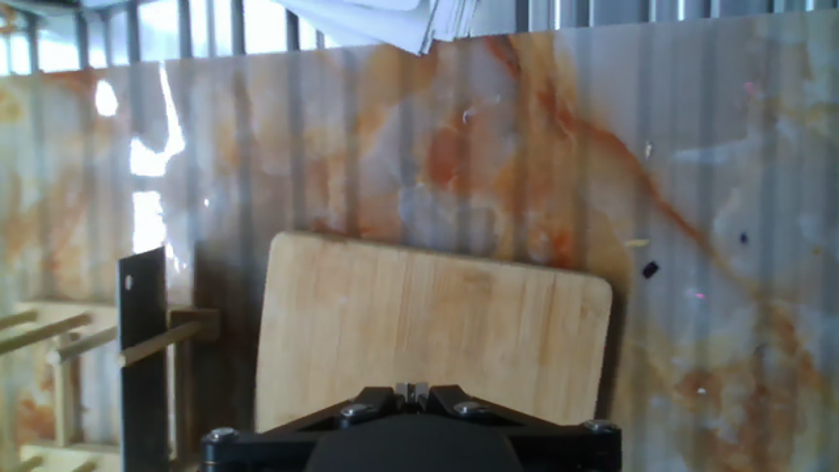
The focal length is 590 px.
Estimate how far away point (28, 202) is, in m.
0.451
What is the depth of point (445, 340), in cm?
40.4
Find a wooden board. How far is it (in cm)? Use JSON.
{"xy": [386, 315], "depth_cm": 40.7}
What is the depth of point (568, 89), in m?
0.399
